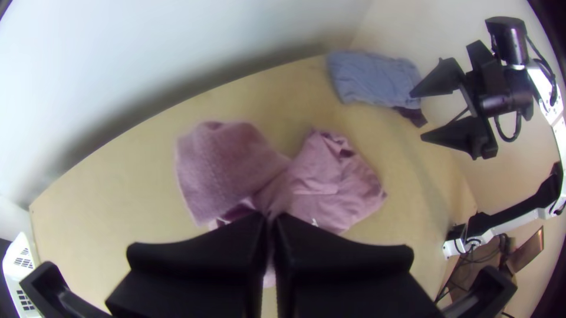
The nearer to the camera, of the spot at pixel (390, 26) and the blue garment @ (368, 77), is the blue garment @ (368, 77).
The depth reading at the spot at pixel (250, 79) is 45.6 centimetres.
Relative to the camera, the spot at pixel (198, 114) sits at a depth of 39.7 centimetres.
